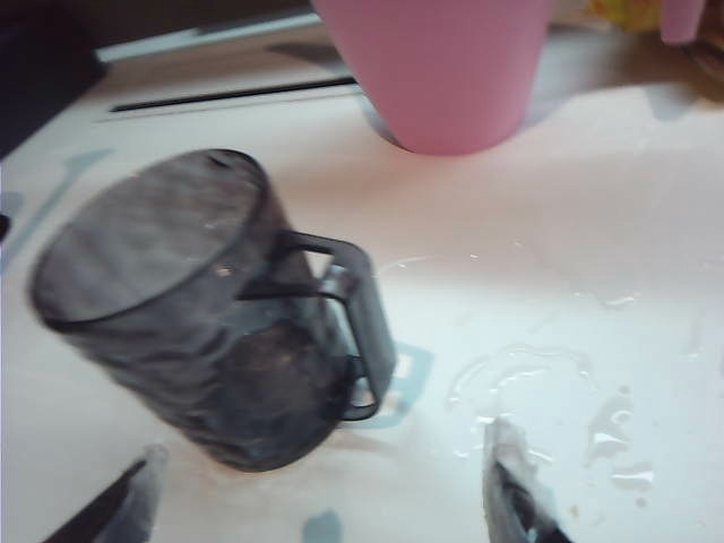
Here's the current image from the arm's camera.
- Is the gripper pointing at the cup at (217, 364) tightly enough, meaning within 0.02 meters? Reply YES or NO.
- NO
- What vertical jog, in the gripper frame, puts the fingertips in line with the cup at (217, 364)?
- 0.022 meters down
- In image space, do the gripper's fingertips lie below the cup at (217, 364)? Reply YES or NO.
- YES
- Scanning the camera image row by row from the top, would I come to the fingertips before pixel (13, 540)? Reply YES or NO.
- YES
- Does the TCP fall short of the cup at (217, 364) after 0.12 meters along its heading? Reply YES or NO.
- NO
